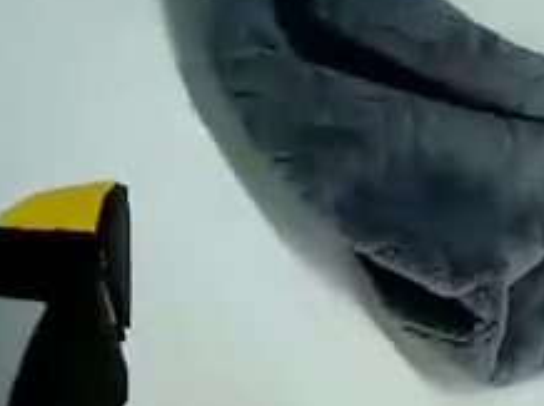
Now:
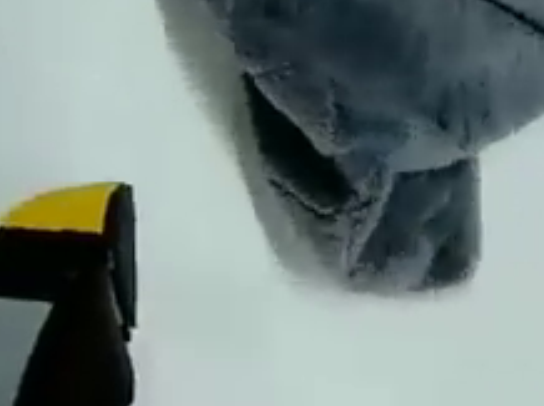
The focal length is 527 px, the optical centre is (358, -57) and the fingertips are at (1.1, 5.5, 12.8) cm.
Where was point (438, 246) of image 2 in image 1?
out of view
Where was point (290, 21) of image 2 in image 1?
[383, 200]
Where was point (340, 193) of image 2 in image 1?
[469, 322]
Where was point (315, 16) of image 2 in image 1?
[401, 189]
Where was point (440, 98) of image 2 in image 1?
[517, 216]
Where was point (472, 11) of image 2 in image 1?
[521, 133]
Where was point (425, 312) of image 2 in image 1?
out of view
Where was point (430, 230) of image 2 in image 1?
[540, 317]
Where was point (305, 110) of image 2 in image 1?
[420, 270]
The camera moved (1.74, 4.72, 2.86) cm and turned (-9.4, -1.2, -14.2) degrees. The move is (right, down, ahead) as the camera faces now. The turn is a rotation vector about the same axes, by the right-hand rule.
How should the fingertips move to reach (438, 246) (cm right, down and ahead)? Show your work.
Match in image 1: out of view, so can't triangulate
Estimated depth ≈ 19.7 cm
Right of the camera ≈ 3.4 cm
Down from the camera ≈ 13.0 cm
From the fingertips = (right, down, depth) - fingertips = (3.4, 13.0, 19.7) - (1.1, 5.5, 12.8) = (2.3, 7.5, 6.9) cm
Between the fingers? no
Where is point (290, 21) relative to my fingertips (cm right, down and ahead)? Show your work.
Match in image 1: (383, 200)
Lens distortion: too large to triangulate
Estimated depth ≈ 19.3 cm
Right of the camera = (x - centre x) * depth / focal length = (290 - 358) * 19.3 / 527 = -2.5 cm
Down from the camera = (y - centre y) * depth / focal length = (21 - (-57)) * 19.3 / 527 = 2.9 cm
From the fingertips = (right, down, depth) - fingertips = (-2.5, 2.9, 19.3) - (1.1, 5.5, 12.8) = (-3.6, -2.6, 6.5) cm
Between the fingers? no
